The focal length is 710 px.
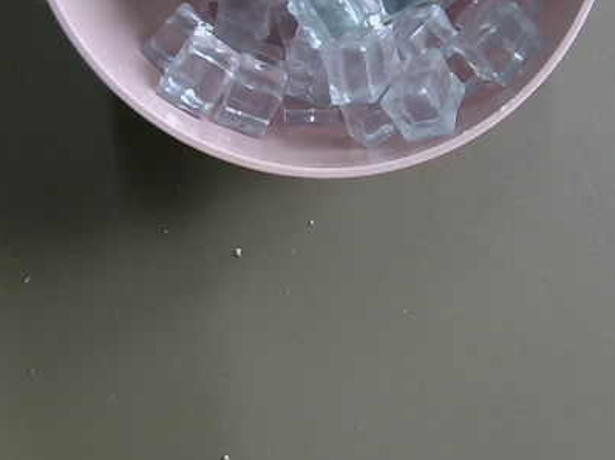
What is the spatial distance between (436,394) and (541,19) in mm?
183

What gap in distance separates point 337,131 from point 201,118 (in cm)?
5.7

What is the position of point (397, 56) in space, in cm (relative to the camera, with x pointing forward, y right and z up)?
(26.0, 3.3, 6.4)

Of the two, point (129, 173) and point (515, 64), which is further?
point (129, 173)

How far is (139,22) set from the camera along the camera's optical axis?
0.950ft

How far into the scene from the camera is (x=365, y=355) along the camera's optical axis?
345mm

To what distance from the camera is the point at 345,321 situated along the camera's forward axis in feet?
1.131

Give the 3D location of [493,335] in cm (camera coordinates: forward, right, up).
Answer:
(34.3, 9.1, -5.2)

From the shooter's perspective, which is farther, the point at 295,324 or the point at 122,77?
the point at 295,324

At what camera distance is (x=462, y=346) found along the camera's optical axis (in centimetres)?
34.4

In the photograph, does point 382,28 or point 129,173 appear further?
point 129,173

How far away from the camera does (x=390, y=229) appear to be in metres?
0.341

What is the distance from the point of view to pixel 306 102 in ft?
0.945

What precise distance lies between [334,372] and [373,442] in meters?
0.039

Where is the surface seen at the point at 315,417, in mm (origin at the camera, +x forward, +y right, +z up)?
(348, 4, -91)

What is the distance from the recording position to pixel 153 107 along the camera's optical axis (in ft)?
0.821

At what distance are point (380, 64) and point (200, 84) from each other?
6.8 cm

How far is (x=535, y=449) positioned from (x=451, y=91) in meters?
0.192

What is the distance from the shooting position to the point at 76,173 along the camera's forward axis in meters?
0.343

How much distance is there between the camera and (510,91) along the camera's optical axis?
24.4cm

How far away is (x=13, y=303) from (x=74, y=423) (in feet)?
0.210
